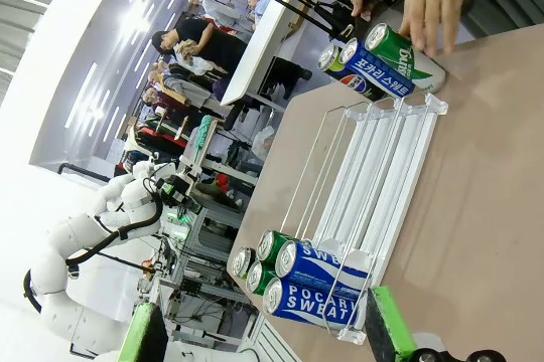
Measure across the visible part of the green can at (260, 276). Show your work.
Real span ≈ 4.6 cm
Edge pixels: (252, 291), (267, 265)
Span in the image = sqrt((267 - 252)^2 + (291 - 265)^2) = 30 px
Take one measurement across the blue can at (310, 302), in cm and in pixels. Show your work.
Real span ≈ 4.7 cm
Edge pixels: (304, 322), (314, 289)
Span in the image = sqrt((314 - 304)^2 + (322 - 289)^2) = 34 px
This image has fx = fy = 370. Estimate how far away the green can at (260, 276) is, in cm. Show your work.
Depth = focal length * real span / span in the image = 370 * 4.6 / 30 = 56.7 cm
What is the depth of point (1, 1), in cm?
286.7
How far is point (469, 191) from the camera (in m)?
0.416
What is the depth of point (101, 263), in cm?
260.6
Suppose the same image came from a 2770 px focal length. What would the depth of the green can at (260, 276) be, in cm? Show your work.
Depth = focal length * real span / span in the image = 2770 * 4.6 / 30 = 424.7 cm
